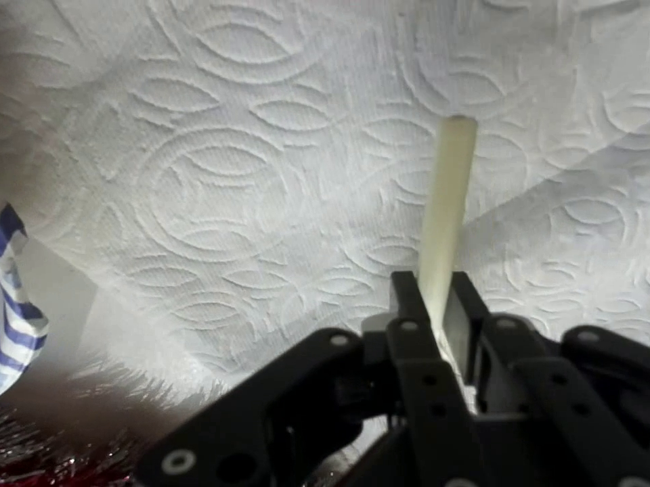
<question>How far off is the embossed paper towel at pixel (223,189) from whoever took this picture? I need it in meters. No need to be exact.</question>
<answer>around 0.17 m</answer>
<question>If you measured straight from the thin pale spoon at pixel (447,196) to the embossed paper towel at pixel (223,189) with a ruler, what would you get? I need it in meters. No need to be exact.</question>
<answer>around 0.08 m</answer>
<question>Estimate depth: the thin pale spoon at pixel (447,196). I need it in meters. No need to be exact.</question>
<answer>around 0.14 m</answer>
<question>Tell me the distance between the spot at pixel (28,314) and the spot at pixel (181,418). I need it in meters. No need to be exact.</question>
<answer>around 0.12 m</answer>
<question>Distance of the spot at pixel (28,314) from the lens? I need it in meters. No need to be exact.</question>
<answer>around 0.16 m</answer>
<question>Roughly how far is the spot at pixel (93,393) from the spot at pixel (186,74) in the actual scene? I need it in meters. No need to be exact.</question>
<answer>around 0.16 m</answer>
